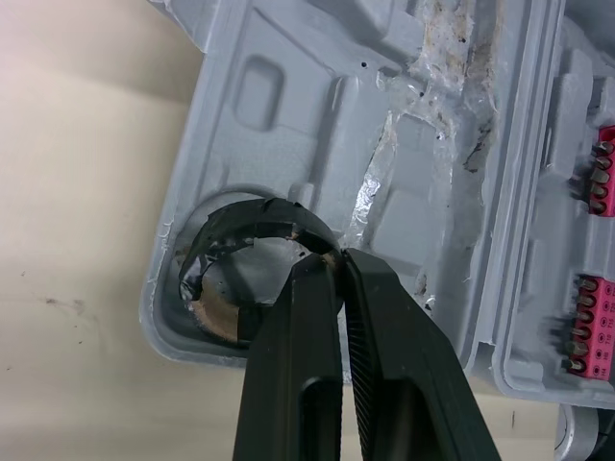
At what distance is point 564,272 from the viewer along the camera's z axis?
7.05 inches

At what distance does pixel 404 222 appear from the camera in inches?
5.67

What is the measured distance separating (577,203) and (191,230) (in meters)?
0.181

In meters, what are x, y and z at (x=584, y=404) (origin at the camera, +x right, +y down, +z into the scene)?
(0.128, 0.079, 0.168)

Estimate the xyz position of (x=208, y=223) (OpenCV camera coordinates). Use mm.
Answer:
(-26, -2, 104)

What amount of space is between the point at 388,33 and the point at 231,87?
0.063 meters

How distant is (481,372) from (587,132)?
0.418 feet

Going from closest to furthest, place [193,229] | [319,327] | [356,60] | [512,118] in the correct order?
[319,327]
[193,229]
[356,60]
[512,118]

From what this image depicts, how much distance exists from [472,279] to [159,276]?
0.389 feet

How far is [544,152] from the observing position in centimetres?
16.6

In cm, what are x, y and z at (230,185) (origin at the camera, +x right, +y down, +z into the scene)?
(-2.2, -1.4, 11.5)

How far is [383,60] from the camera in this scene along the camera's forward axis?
137mm

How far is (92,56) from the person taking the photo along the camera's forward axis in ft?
0.366

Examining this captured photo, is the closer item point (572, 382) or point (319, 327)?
point (319, 327)

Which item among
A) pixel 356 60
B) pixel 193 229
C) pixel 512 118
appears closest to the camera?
pixel 193 229

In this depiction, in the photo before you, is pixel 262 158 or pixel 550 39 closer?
pixel 262 158

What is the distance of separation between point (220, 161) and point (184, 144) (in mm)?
12

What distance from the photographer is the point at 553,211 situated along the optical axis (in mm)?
174

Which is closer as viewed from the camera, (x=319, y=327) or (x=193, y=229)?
(x=319, y=327)

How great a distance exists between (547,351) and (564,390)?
18mm

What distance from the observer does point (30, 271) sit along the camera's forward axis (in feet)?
0.350

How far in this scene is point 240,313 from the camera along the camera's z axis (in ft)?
0.368

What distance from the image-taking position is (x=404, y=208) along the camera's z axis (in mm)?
144
